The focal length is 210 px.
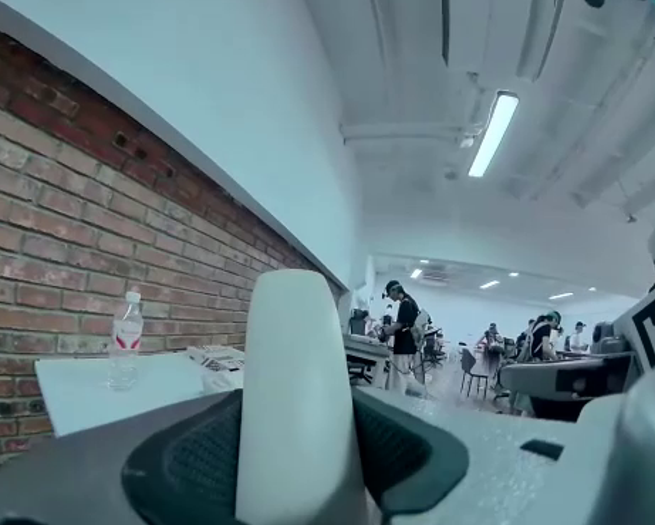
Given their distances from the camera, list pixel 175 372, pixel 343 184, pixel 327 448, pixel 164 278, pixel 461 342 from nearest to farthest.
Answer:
pixel 327 448
pixel 175 372
pixel 164 278
pixel 343 184
pixel 461 342

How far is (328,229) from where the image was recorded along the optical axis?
1.948 metres

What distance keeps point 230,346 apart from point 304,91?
1620mm

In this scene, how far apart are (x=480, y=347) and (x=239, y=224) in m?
5.824

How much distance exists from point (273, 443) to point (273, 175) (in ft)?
3.538

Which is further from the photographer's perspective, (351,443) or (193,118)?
(193,118)

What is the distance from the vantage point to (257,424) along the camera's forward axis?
66mm

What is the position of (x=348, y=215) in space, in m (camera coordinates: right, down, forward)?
(0.273, -0.591, 2.718)

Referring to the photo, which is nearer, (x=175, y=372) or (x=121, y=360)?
(x=121, y=360)

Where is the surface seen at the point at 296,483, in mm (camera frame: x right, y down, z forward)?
(-8, 79, 54)

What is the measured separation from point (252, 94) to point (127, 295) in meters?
0.893

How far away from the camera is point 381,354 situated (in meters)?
1.986

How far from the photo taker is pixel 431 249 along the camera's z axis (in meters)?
3.338

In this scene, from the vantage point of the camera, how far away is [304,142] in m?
1.301

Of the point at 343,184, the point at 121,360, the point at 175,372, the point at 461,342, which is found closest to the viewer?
the point at 121,360

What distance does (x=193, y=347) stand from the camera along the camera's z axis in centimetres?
66.3

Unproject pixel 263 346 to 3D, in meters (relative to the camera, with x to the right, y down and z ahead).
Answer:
(-0.027, 0.037, 0.086)

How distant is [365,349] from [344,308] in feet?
4.576

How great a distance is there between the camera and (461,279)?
5.115 m

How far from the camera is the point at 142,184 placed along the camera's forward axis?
50.3 centimetres

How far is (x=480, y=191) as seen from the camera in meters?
3.287

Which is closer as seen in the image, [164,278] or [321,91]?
[164,278]

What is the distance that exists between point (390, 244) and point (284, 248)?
2.427 m
